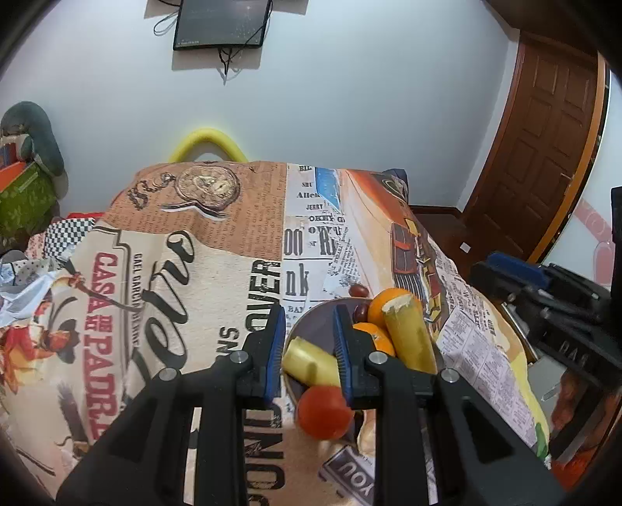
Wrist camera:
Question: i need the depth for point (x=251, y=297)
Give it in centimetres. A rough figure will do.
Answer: 30 cm.

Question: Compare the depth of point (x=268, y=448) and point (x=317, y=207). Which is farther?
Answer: Point (x=317, y=207), I'd say.

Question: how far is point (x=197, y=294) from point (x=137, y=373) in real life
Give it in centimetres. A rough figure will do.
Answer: The distance is about 13 cm.

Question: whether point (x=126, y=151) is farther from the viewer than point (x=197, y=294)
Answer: Yes

